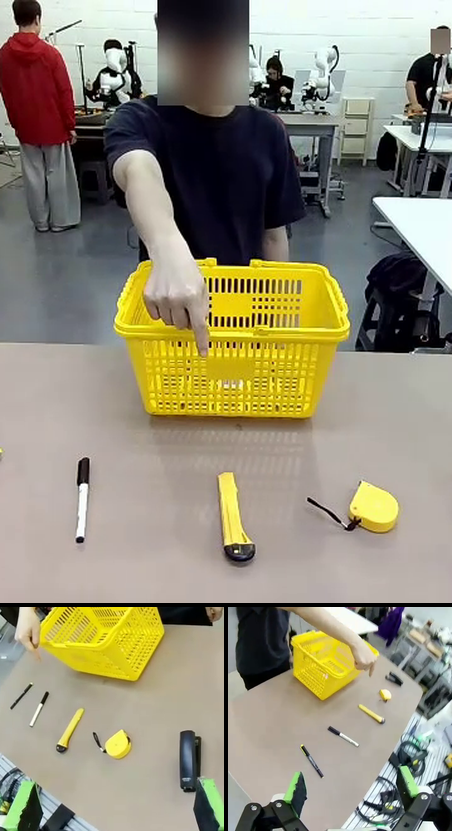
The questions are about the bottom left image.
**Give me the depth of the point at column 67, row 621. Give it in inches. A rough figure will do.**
35 inches

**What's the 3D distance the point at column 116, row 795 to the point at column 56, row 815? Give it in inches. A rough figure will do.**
13 inches

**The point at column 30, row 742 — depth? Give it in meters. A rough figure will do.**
0.90 meters

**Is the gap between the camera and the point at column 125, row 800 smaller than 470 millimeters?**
no

